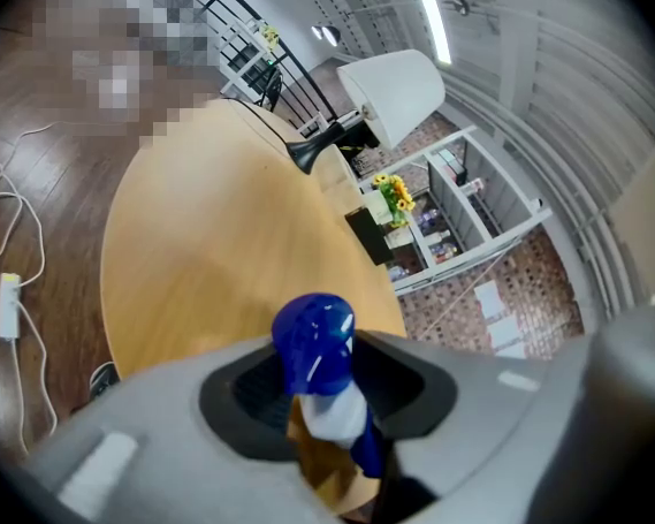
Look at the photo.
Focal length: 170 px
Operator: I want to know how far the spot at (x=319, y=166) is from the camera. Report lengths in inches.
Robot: Around 19.4in.
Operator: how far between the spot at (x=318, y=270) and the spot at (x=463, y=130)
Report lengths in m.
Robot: Around 1.823m.
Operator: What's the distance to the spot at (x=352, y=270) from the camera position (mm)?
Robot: Around 416mm.
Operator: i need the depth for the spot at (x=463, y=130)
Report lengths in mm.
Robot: Around 1038mm.
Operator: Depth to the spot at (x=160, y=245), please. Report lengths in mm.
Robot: Around 87mm.
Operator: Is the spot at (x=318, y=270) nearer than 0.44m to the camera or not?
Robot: Yes.
